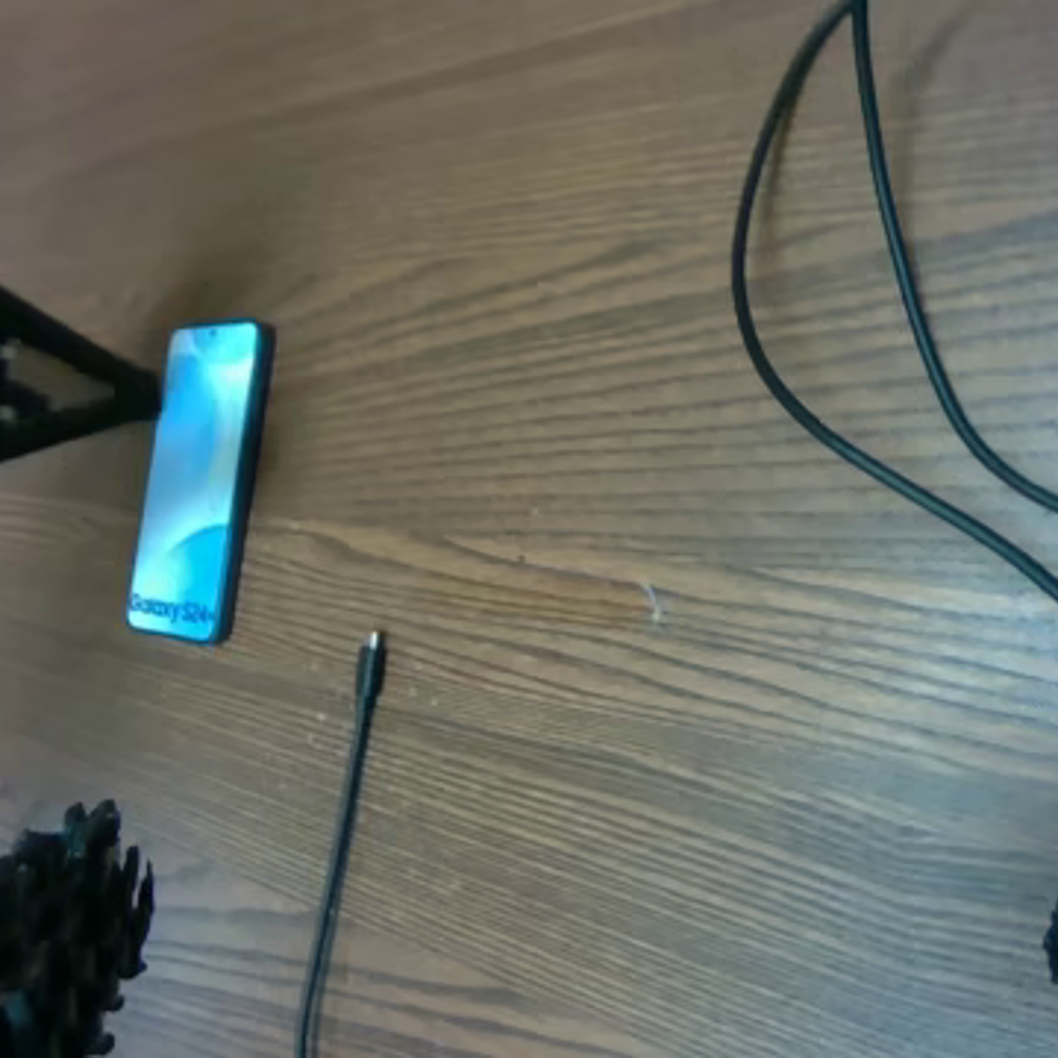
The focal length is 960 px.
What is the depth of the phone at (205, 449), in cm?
47.1
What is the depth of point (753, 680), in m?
0.32
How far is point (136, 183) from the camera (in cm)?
55.0
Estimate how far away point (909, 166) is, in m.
0.32
